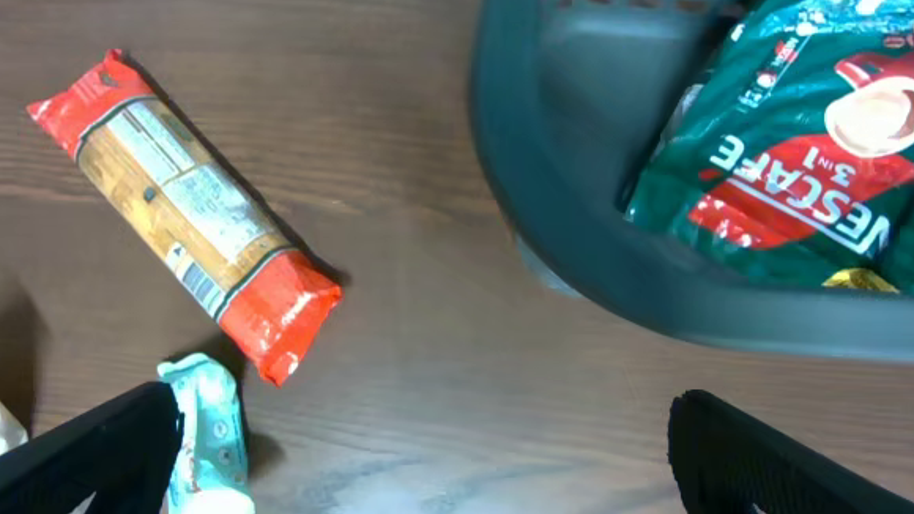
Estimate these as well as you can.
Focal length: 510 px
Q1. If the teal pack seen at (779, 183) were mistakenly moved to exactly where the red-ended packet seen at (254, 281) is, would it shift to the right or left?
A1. left

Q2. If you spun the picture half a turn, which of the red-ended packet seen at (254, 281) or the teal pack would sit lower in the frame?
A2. the teal pack

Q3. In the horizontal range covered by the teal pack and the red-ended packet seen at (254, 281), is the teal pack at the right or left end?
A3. right

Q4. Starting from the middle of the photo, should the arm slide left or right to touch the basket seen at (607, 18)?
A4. right

